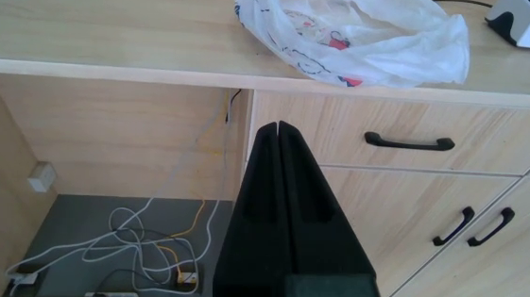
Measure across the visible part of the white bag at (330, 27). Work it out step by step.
True size ≈ 24.1 cm
Opposite edges: (247, 27), (467, 27)
Apparent size = 467 − 247 = 220 px
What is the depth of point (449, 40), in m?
0.32
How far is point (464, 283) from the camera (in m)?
0.78
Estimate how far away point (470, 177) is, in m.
0.49
